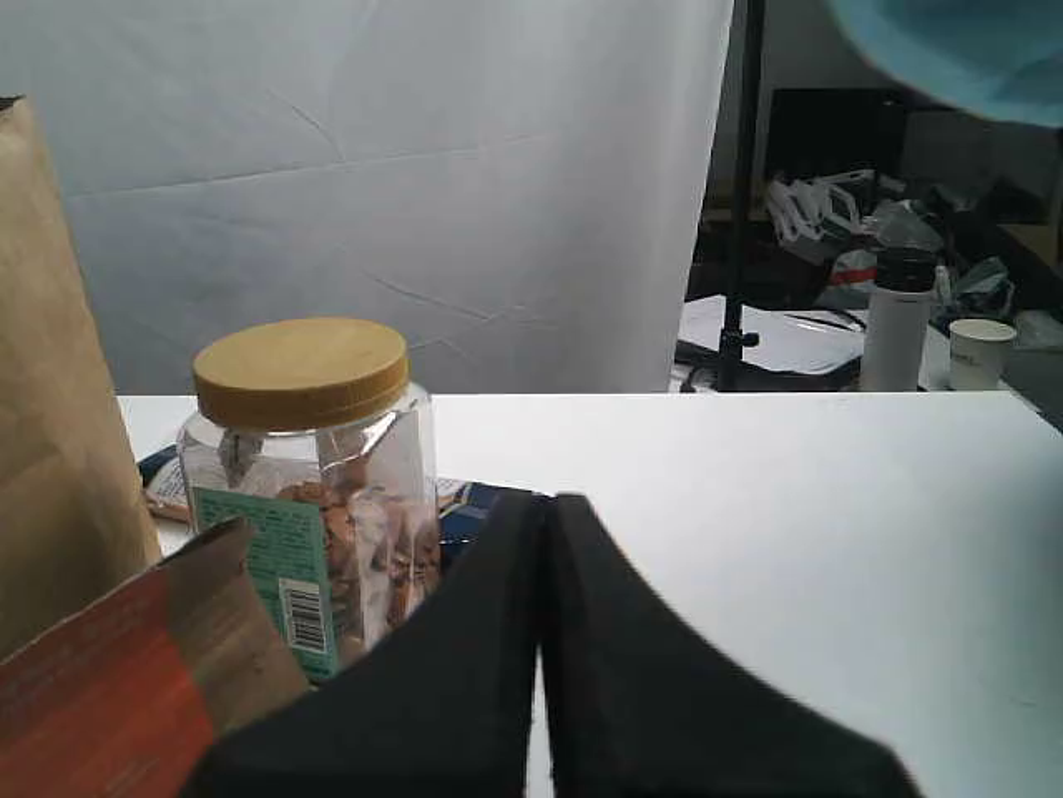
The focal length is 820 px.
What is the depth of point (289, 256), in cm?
101.0
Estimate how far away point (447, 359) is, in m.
1.059
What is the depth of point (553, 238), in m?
1.003
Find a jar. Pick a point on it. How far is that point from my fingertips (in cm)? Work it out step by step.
Where the fingertips would meet: pixel (540, 595), depth ≈ 12.0 cm
Jar: pixel (308, 439), depth ≈ 35.2 cm
Ahead = object depth − fingertip depth = 35.2 − 12.0 = 23.2 cm
Right of the fingertips ≈ -9.7 cm
Down from the fingertips ≈ -0.2 cm
Distance = √(ahead² + right² + down²) = √(23.2² + (-9.7)² + (-0.2)²) = 25.1 cm
